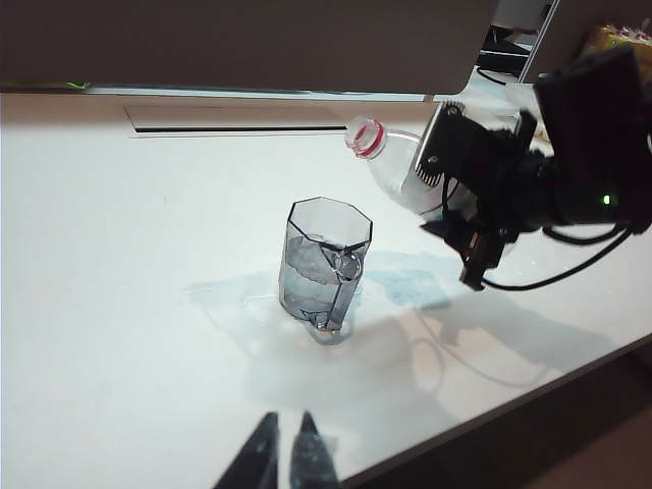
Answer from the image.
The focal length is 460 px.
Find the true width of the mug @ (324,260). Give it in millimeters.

77

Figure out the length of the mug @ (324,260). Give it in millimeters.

124

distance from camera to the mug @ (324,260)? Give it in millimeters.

401

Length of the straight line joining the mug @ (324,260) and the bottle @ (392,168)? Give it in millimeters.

103

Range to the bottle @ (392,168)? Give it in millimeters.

415

